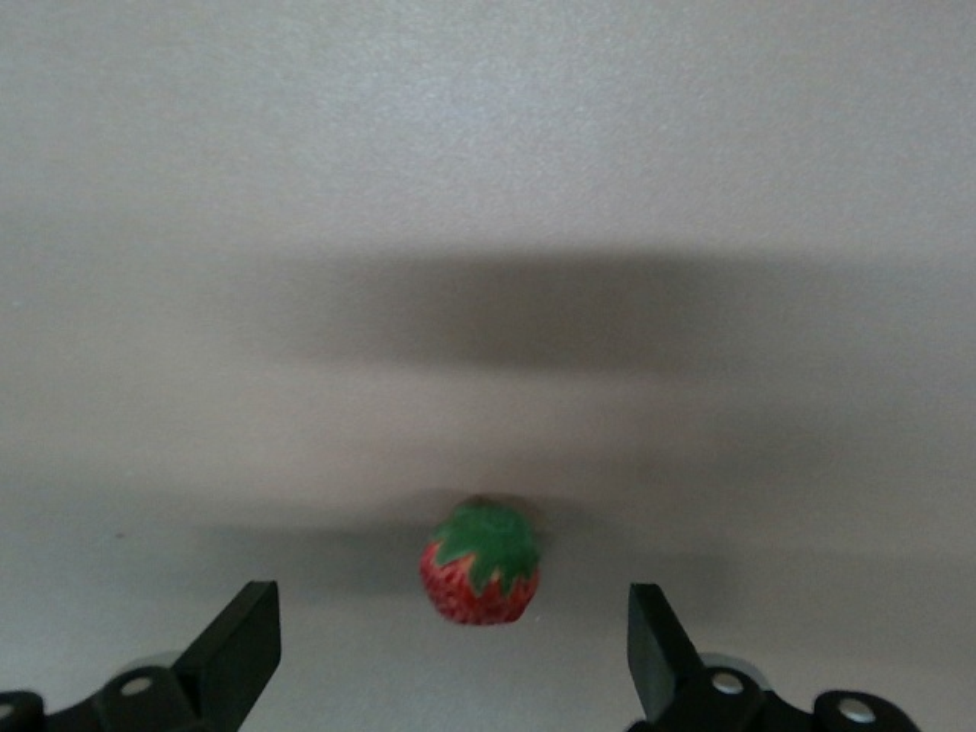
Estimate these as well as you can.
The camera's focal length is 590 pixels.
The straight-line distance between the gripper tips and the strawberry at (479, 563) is 0.021 m.
